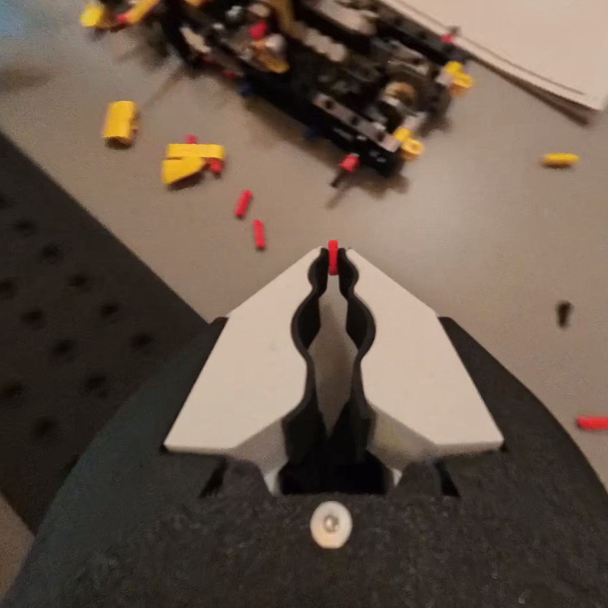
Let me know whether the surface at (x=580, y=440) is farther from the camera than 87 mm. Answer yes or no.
Yes
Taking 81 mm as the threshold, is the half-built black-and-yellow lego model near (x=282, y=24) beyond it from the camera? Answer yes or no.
Yes
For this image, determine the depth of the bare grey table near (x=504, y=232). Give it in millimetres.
174 mm
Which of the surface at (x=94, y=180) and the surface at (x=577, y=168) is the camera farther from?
The surface at (x=94, y=180)
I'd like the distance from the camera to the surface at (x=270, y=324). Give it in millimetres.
95 mm
